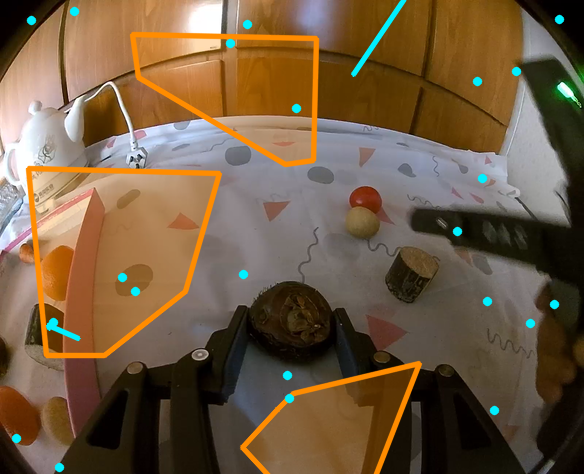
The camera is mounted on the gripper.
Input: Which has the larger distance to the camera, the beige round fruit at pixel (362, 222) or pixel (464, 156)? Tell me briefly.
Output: I'd go with pixel (464, 156).
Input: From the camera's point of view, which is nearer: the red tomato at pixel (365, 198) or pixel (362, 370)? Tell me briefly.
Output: I'd say pixel (362, 370).
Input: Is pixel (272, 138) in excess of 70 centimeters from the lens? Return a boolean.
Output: False
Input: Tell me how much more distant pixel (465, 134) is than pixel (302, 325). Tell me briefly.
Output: My estimate is 27.8 centimeters.
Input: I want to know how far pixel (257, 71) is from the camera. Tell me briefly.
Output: The depth is 29.1 centimeters.
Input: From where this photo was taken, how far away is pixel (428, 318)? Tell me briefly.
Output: About 12.5 centimeters from the camera.
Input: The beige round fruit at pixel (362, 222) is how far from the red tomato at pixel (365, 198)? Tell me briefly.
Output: 3.2 centimeters
